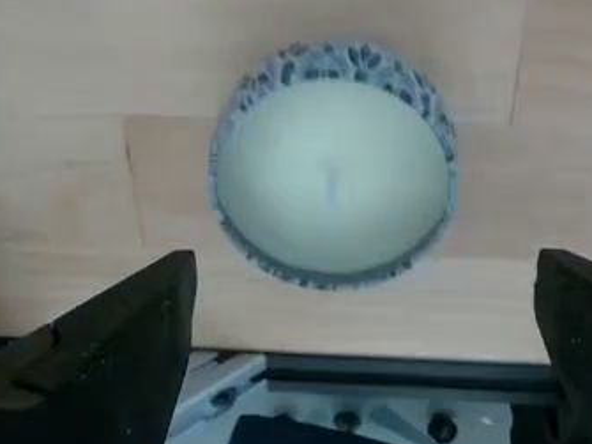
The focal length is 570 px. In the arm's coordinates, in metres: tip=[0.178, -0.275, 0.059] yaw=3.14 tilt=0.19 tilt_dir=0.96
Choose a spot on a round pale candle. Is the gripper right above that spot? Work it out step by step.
Round pale candle: at (331, 183)
Where the gripper would land: (364, 183)
Gap right in the picture ≈ -0.008 m
Gap up in the picture ≈ 0.000 m
Picture right, in the arm's axes = (cos(yaw), sin(yaw)) = (cos(3.14), sin(3.14)) = (-1.000, 0.002)
Picture up, in the arm's axes = (-sin(yaw), cos(yaw)) = (-0.002, -1.000)
Move = gap right * picture right + gap up * picture up = -0.008 * (-1.000, 0.002) + 0.000 * (-0.002, -1.000) = (0.008, 0.000) m
Target = tip + move = (0.178, -0.275) + (0.008, 0.000) = (0.186, -0.275) m
Length of the move = sqrt(0.008^2 + 0.000^2) = 0.008 m
Lined up (within 0.02 m)? 0.008 < 0.02, so yes
